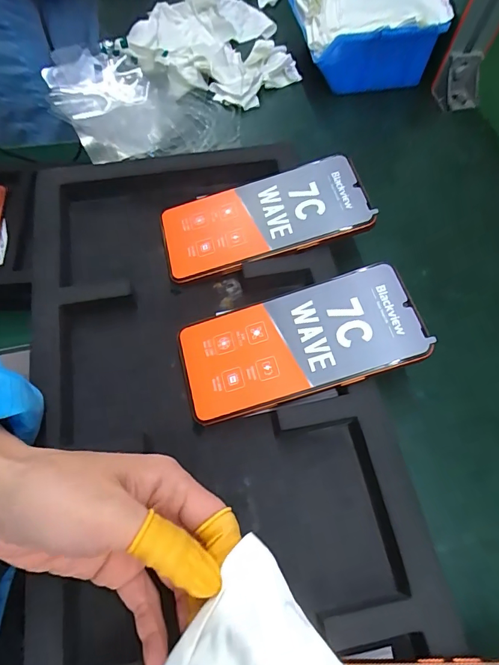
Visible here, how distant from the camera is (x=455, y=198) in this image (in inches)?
14.68

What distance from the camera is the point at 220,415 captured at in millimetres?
272

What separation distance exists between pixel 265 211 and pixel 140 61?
25.8 cm

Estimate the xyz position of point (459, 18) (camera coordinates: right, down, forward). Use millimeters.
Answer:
(196, -292, 382)

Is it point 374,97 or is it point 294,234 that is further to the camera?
point 374,97

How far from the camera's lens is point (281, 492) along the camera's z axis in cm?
26.2

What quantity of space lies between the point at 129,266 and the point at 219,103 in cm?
21.4

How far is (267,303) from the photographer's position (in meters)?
0.294

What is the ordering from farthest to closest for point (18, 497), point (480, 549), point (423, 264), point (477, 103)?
point (477, 103) → point (423, 264) → point (480, 549) → point (18, 497)

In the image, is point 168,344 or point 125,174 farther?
point 125,174

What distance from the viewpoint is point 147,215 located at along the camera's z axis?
358mm

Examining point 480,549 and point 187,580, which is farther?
point 480,549

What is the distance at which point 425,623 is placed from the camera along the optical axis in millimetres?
215

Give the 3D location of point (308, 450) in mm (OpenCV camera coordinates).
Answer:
(39, 79, 273)

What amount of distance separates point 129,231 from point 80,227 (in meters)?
0.041

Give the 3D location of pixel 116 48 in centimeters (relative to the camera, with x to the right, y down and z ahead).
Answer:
(-13.9, -29.6, 42.7)

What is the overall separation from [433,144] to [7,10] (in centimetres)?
56.6

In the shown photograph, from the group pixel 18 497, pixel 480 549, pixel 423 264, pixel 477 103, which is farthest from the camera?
pixel 477 103

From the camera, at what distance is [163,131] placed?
405 mm

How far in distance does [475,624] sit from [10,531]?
0.261 meters

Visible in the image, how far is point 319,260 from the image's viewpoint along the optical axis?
12.45 inches

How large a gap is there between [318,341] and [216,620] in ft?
0.549

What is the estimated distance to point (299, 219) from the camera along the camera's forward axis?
0.318 m
